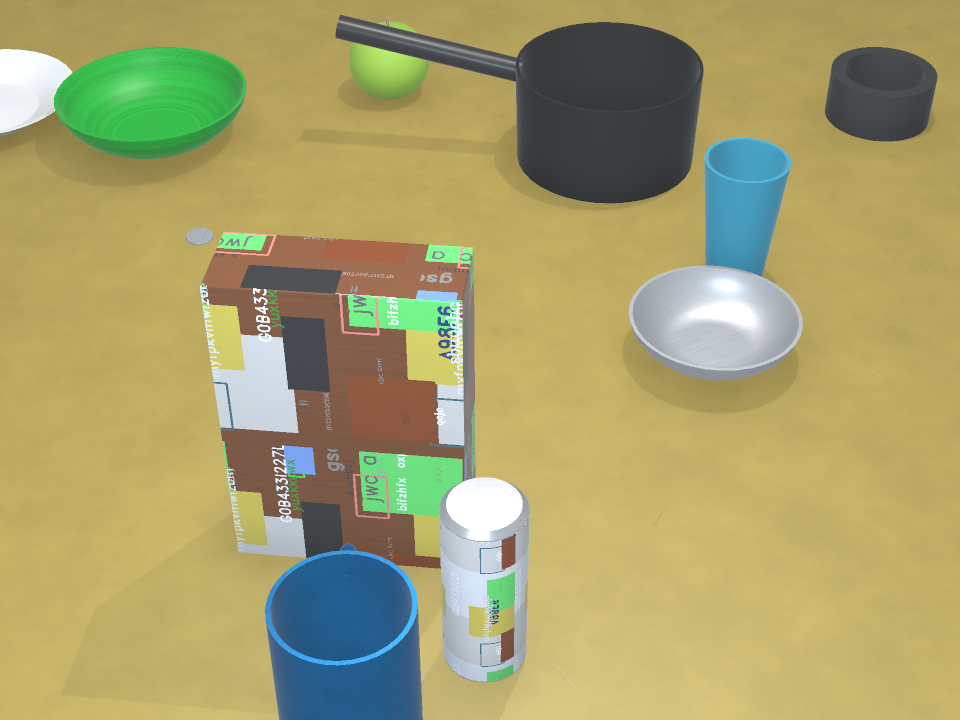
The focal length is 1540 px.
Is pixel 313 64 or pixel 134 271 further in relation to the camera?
pixel 313 64

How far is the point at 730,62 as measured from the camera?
5.240ft

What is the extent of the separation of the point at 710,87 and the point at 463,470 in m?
0.712

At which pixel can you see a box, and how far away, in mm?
[342,390], 953 mm

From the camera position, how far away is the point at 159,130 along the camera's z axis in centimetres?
148.7

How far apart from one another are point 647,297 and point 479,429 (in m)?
0.191

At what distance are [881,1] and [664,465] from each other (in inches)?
31.93

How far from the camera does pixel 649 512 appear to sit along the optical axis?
1086mm

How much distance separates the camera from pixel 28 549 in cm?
106.0

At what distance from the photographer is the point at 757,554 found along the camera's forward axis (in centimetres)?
105.4

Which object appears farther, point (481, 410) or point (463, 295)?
point (481, 410)

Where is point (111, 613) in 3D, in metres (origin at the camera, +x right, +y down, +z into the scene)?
(-0.243, 0.167, 1.015)

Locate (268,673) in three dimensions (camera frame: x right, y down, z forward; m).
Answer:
(-0.134, 0.198, 0.975)

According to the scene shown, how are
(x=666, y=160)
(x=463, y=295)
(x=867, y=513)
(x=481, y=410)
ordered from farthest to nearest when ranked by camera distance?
1. (x=666, y=160)
2. (x=481, y=410)
3. (x=867, y=513)
4. (x=463, y=295)

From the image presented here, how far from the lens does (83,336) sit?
48.98 inches

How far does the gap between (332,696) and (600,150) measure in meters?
0.653

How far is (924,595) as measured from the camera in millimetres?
1024

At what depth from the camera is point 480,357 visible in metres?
1.221
